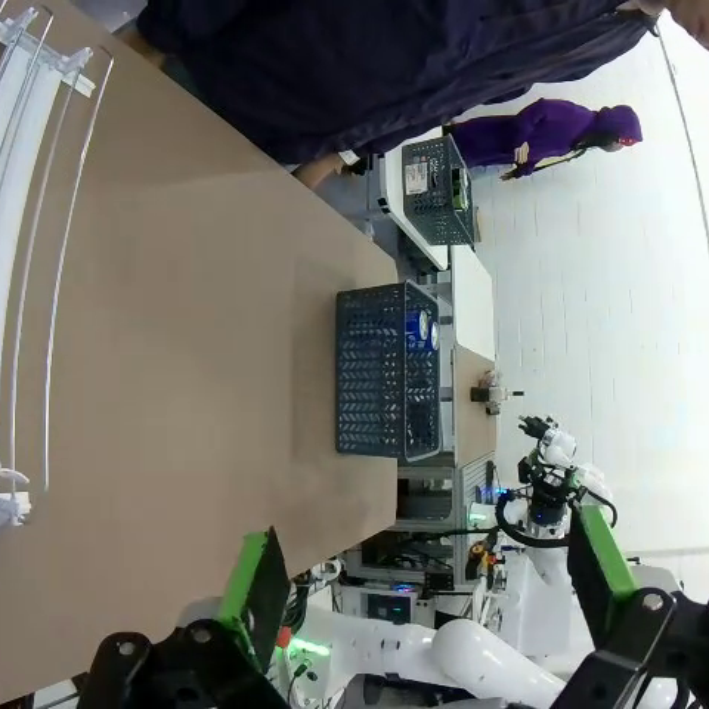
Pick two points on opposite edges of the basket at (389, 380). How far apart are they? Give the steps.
Physical span ~ 27.7 cm
Opposite edges: (387, 285), (387, 457)
Span in pixels = 457 - 285 = 172 px
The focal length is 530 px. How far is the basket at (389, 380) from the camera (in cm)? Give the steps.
Depth = focal length * physical span / span in pixels = 530 * 27.7 / 172 = 85.4 cm
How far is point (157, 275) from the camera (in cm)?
49.4
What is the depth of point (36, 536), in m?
0.340
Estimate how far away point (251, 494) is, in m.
0.652
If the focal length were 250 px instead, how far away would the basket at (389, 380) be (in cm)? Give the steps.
Depth = focal length * physical span / span in pixels = 250 * 27.7 / 172 = 40.3 cm
